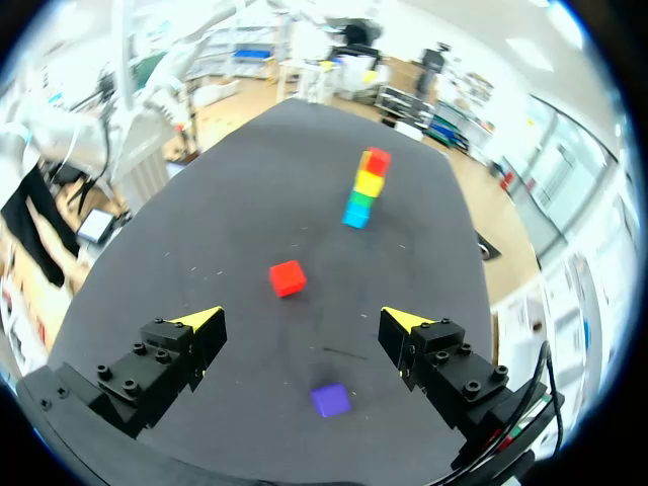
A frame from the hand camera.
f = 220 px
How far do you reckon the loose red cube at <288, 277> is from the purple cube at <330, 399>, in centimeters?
Going straight from the loose red cube at <288, 277> to the purple cube at <330, 399> covers 14.4 cm.
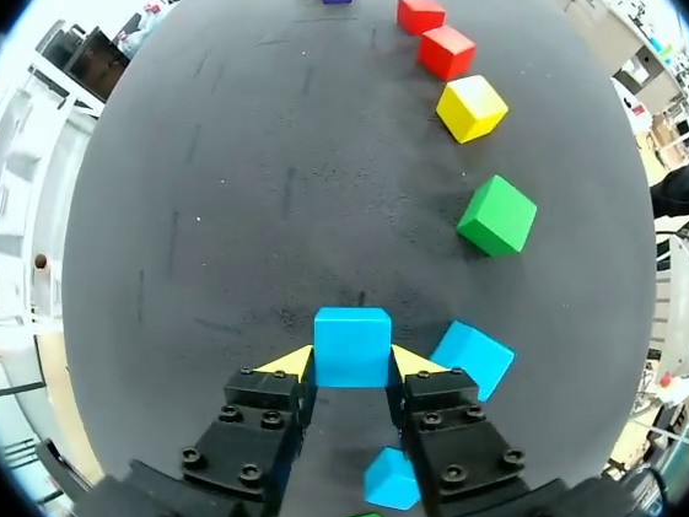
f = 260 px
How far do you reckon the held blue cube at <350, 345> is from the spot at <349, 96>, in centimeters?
Going straight from the held blue cube at <350, 345> to the spot at <349, 96> covers 15.6 cm.
